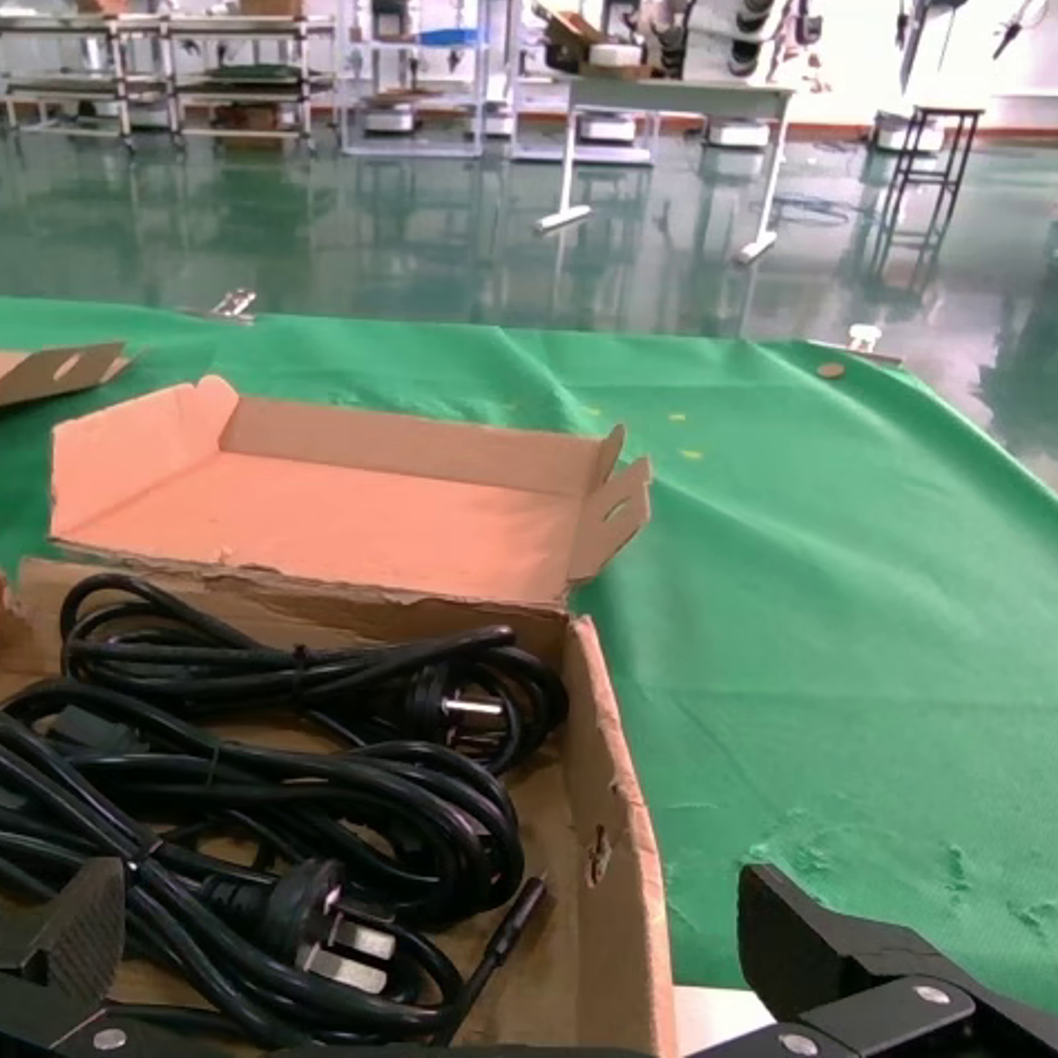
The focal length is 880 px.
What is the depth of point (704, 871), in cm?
28.8
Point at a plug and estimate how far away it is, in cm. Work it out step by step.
Location: (297, 922)
Endpoints: (208, 877), (396, 942)
Apparent size = √((396 - 208)² + (942 - 877)²) = 199 px
True size ≈ 5.7 cm
Depth = focal length × true size / apparent size = 880 × 5.7 / 199 = 25.2 cm
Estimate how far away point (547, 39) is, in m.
3.033
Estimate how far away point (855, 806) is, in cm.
31.1
